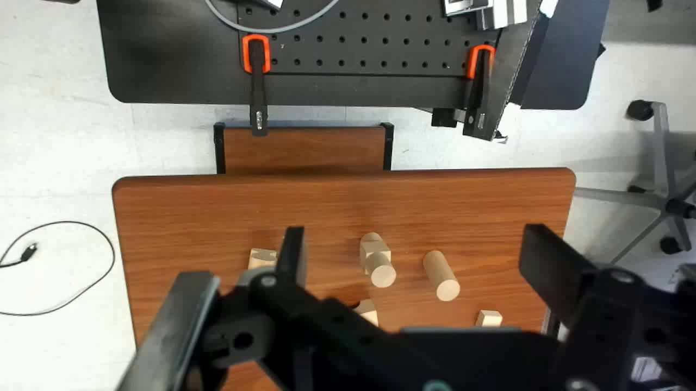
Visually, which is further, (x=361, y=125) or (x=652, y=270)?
(x=652, y=270)

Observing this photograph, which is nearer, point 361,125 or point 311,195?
point 311,195

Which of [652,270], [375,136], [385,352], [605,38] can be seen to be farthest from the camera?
[652,270]

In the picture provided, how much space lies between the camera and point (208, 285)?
0.357 feet

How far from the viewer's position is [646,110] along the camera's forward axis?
4.531 ft

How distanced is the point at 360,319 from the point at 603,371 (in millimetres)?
47

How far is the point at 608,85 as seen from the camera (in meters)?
1.372

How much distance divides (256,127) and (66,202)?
3.403ft

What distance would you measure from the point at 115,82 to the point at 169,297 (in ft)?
1.407

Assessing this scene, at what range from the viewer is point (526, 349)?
89mm

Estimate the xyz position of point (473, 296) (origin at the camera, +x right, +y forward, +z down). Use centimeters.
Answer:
(18.4, 59.1, 14.7)

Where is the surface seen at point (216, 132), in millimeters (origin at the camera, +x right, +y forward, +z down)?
(-387, 1160, -190)

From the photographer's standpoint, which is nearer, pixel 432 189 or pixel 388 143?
pixel 432 189

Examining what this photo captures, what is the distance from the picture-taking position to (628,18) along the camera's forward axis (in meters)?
1.296

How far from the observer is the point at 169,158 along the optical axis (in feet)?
3.912

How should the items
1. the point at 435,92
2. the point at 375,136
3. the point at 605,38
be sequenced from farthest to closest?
the point at 605,38 > the point at 375,136 > the point at 435,92

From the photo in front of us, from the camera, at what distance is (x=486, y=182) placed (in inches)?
21.44

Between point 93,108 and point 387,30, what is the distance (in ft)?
3.257

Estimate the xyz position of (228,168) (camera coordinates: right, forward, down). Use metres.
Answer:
(-0.336, 1.110, -0.080)

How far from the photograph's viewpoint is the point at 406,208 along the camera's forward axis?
1.742 feet

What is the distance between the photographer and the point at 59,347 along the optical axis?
131.4cm

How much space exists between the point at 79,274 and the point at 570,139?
1701 millimetres

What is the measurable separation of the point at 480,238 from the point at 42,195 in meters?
1.230
